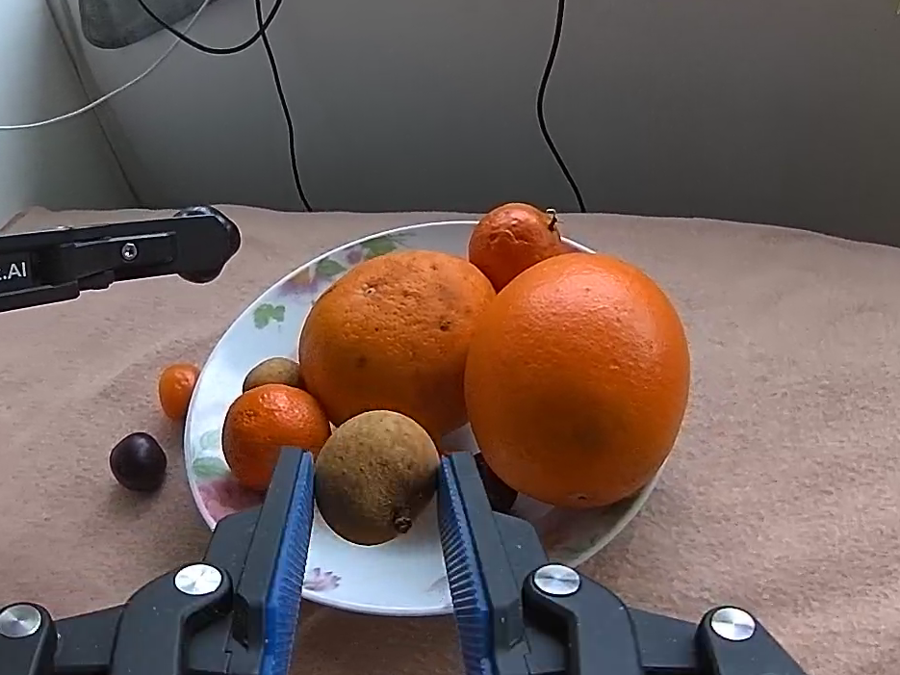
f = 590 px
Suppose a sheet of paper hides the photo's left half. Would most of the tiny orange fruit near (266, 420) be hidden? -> yes
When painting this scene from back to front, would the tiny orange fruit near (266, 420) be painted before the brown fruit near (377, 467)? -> yes
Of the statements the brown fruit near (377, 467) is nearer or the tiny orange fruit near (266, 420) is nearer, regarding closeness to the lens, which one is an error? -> the tiny orange fruit is nearer
